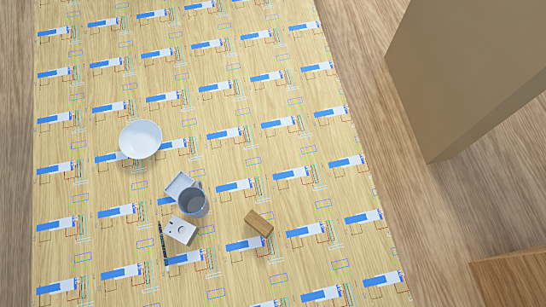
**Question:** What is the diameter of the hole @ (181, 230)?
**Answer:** 2.2cm

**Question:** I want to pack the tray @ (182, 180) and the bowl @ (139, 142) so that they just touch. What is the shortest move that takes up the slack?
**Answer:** 9.5cm

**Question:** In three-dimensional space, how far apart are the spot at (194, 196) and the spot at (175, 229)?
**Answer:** 11.6cm

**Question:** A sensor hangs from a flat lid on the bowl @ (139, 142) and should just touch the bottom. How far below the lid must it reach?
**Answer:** 2.9cm

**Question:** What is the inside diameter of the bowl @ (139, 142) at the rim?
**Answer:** 13.0cm

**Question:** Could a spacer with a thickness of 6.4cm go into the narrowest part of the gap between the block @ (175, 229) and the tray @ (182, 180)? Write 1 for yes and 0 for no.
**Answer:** 0

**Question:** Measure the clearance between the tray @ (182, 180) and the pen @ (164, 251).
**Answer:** 7.3cm

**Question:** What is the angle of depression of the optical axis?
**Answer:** 70 deg

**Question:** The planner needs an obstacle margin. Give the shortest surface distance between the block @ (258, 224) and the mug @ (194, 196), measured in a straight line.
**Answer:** 10.8cm

